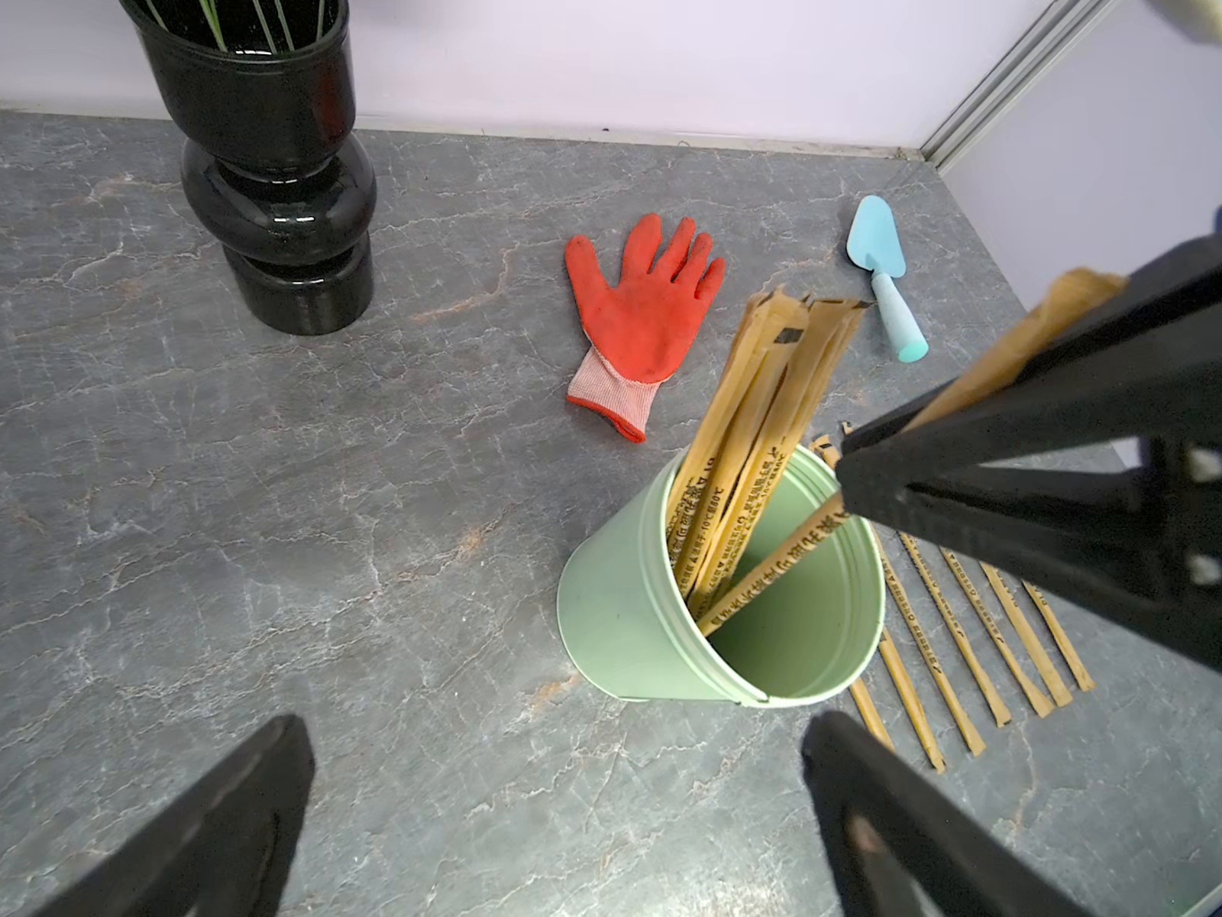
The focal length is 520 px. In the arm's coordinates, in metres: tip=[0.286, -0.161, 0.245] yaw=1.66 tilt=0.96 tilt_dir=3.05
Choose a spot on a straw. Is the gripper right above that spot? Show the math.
Straw: pixel (773, 568)
Where the gripper would land: (446, 734)
Gap right in the picture: about 0.097 m
Gap up in the picture: about 0.050 m
Picture right, in the arm's axes = (cos(yaw), sin(yaw)) = (cos(1.66), sin(1.66)) = (-0.089, 0.996)
Picture up, in the arm's axes = (-sin(yaw), cos(yaw)) = (-0.996, -0.089)
Move = gap right * picture right + gap up * picture up = 0.097 * (-0.089, 0.996) + 0.050 * (-0.996, -0.089) = (-0.058, 0.092) m
Target = tip + move = (0.286, -0.161) + (-0.058, 0.092) = (0.228, -0.069) m
Distance to move = sqrt((-0.058)^2 + 0.092^2) = 0.109 m
Lined up (within 0.02 m)? 0.109 >= 0.02, so no
